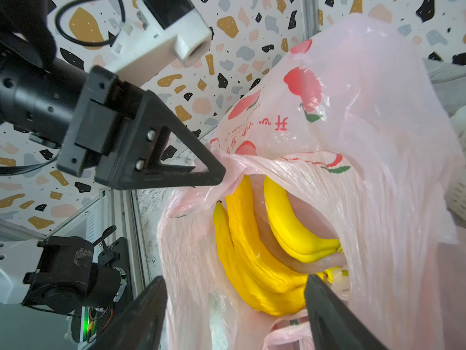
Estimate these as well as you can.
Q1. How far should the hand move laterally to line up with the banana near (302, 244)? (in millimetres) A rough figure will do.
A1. right: 86mm

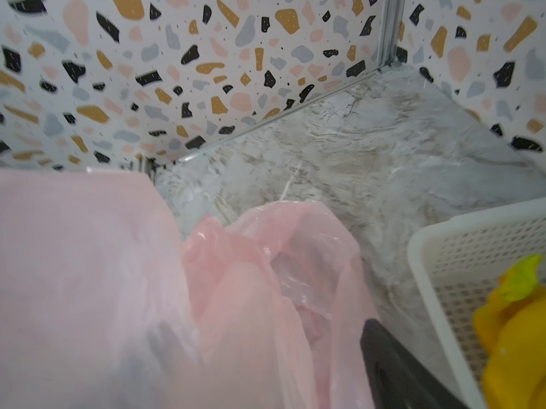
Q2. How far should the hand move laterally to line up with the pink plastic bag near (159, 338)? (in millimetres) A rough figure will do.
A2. left: 40mm

